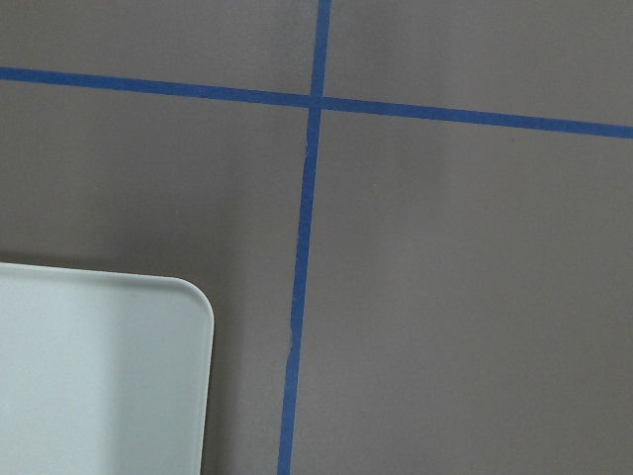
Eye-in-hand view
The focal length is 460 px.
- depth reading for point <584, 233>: 15 in
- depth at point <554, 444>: 15 in
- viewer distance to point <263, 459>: 14 in
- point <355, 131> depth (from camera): 15 in
